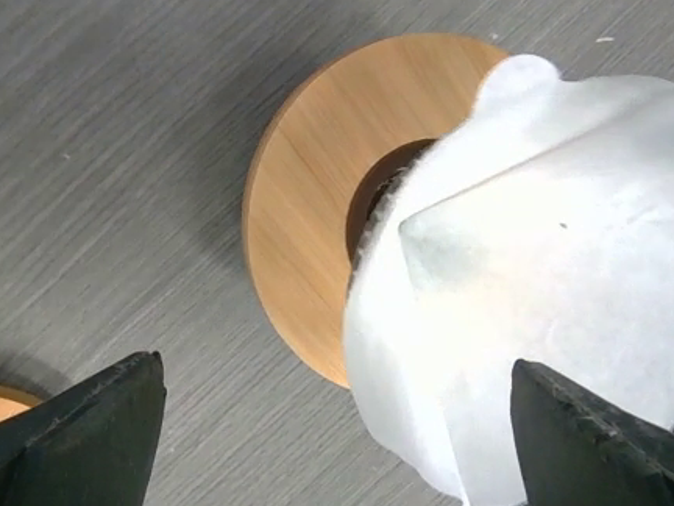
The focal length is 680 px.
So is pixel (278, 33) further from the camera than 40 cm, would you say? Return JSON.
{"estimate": false}
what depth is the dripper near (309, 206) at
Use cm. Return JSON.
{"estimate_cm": 20.7}
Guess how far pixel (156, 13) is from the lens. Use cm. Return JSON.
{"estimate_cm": 27.0}
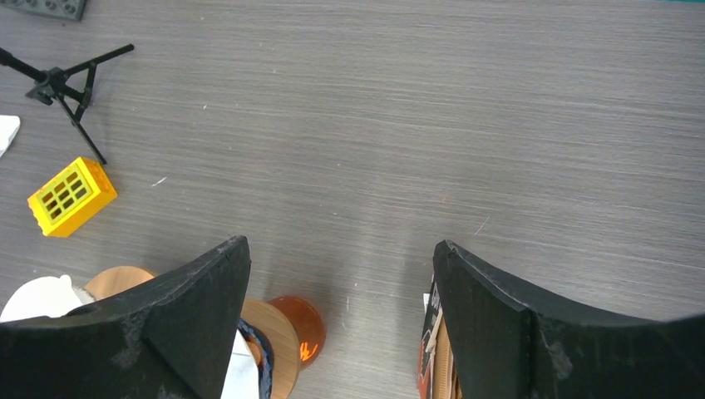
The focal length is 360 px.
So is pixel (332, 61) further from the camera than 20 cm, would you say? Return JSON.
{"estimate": true}
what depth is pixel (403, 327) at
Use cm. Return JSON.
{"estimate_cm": 42.2}
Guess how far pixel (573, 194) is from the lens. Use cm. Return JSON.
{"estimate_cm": 41.9}
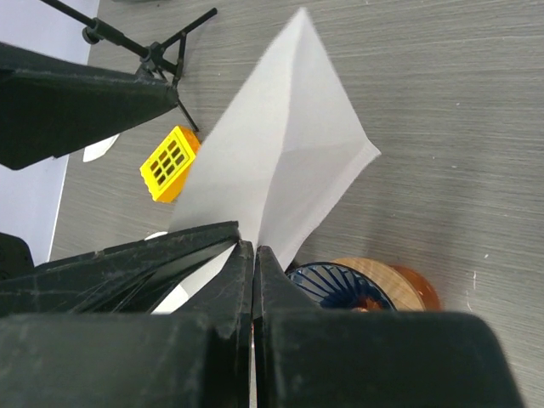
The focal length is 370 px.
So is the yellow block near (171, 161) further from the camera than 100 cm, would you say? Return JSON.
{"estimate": false}
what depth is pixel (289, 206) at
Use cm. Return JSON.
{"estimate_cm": 14.8}
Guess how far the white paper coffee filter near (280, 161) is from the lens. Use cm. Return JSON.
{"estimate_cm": 13.3}
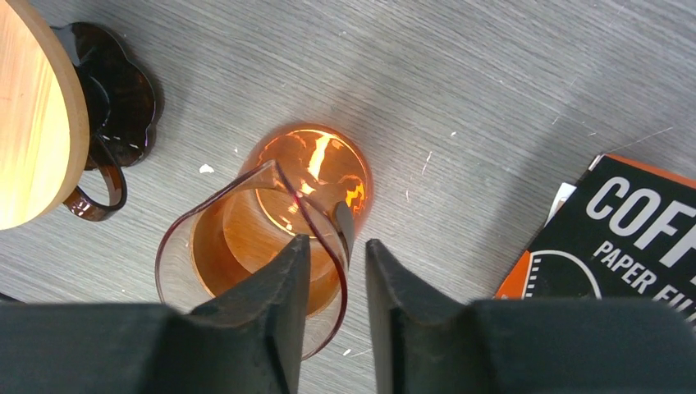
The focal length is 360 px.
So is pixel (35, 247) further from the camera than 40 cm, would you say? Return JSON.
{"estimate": false}
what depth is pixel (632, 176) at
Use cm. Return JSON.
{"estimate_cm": 19.5}
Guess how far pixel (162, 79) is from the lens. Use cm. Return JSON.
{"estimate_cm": 23.2}
